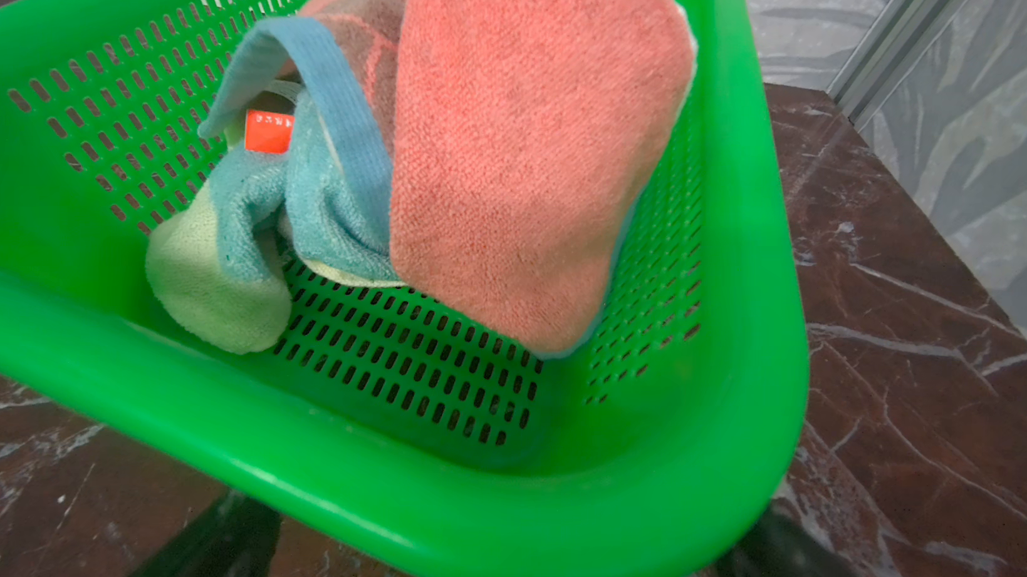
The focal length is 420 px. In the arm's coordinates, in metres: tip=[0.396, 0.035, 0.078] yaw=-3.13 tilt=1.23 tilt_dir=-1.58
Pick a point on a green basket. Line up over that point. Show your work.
Green basket: at (561, 482)
Going straight down, the gripper lands at: (480, 485)
Offset right in the image ≈ 0.013 m
Offset up in the image ≈ -0.006 m
Image right, in the arm's axes = (cos(yaw), sin(yaw)) = (cos(-3.13), sin(-3.13)) = (-1.000, -0.012)
Image up, in the arm's axes = (-sin(yaw), cos(yaw)) = (0.012, -1.000)
Move = offset right × image right + offset up × image up = 0.013 × (-1.000, -0.012) + (-0.006) × (0.012, -1.000) = (-0.013, 0.006) m
Goal = tip + move = (0.396, 0.035) + (-0.013, 0.006) = (0.383, 0.041) m
Distance to move = √((-0.013)² + 0.006²) = 0.014 m
Already lined up (within 0.02 m)? 0.014 < 0.02, so yes
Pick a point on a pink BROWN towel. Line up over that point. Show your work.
Pink BROWN towel: at (548, 59)
Going straight down, the gripper lands at: (480, 485)
Offset right in the image ≈ 0.019 m
Offset up in the image ≈ 0.105 m
Image right, in the arm's axes = (cos(yaw), sin(yaw)) = (cos(-3.13), sin(-3.13)) = (-1.000, -0.012)
Image up, in the arm's axes = (-sin(yaw), cos(yaw)) = (0.012, -1.000)
Move = offset right × image right + offset up × image up = 0.019 × (-1.000, -0.012) + 0.105 × (0.012, -1.000) = (-0.018, -0.105) m
Goal = tip + move = (0.396, 0.035) + (-0.018, -0.105) = (0.378, -0.070) m
Distance to move = √((-0.018)² + (-0.105)²) = 0.107 m
Already lined up (within 0.02 m)? 0.107 ≥ 0.02, so no
